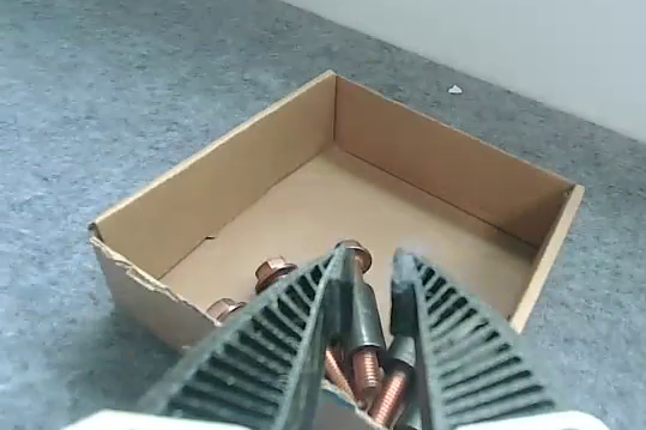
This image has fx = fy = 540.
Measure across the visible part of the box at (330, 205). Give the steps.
Physical size: about 20.5 cm
Opposite edges: (98, 218), (581, 192)
Size in the image = sqrt((581 - 98)^2 + (218 - 192)^2) = 484 px
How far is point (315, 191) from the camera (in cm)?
30.1
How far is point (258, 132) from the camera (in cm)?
26.2
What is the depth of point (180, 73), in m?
0.374
